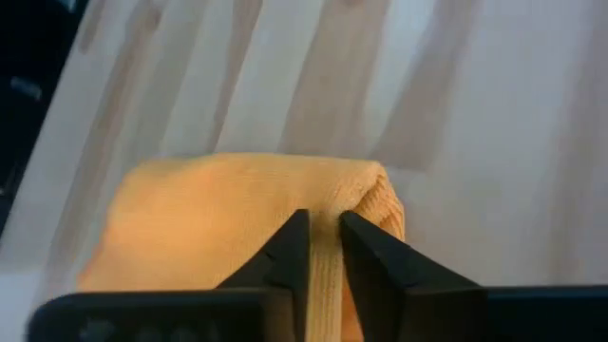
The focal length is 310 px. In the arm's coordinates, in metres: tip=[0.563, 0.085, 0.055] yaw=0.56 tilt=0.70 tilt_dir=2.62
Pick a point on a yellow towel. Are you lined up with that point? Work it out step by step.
Yellow towel: pixel (199, 209)
Where the gripper would land, going straight down: (338, 225)
Gap right in the image ≈ -0.078 m
Gap up in the image ≈ 0.011 m
Image right, in the arm's axes = (cos(yaw), sin(yaw)) = (cos(0.56), sin(0.56)) = (0.847, 0.531)
Image up, in the arm's axes = (-sin(yaw), cos(yaw)) = (-0.531, 0.847)
Move = gap right × image right + gap up × image up = -0.078 × (0.847, 0.531) + 0.011 × (-0.531, 0.847) = (-0.072, -0.032) m
Goal = tip + move = (0.563, 0.085) + (-0.072, -0.032) = (0.491, 0.053) m
Length of the move = √((-0.072)² + (-0.032)²) = 0.079 m
Lined up (within 0.02 m)? 0.079 ≥ 0.02, so no
